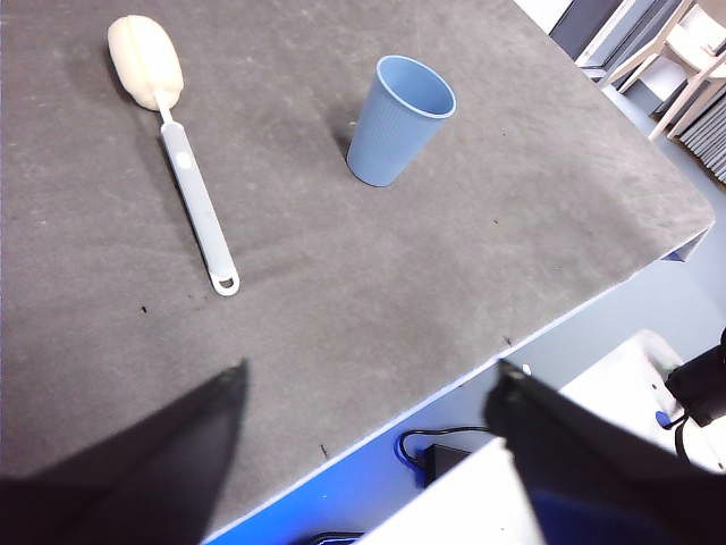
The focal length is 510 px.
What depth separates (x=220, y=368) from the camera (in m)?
0.36

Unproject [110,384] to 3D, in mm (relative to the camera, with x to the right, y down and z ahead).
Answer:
(-163, 69, 324)

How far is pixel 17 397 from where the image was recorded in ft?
0.98

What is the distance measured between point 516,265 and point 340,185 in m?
0.21

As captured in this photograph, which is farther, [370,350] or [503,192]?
[503,192]

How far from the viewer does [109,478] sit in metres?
0.08

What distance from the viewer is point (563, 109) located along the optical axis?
2.773 ft

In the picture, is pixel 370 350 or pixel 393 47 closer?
pixel 370 350

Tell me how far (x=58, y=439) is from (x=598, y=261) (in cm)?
58.2

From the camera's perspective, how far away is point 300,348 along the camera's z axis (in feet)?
1.29

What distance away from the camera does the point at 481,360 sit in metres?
0.47

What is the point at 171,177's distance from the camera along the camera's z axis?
0.44 meters

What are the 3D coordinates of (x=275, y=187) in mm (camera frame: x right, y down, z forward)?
(-90, -79, 479)

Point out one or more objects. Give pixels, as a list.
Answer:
- cable [446, 430]

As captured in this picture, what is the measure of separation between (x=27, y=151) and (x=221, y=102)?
0.603 ft

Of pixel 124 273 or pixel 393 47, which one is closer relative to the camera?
pixel 124 273

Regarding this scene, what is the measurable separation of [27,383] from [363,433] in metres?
0.22

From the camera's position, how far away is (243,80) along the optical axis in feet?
1.80
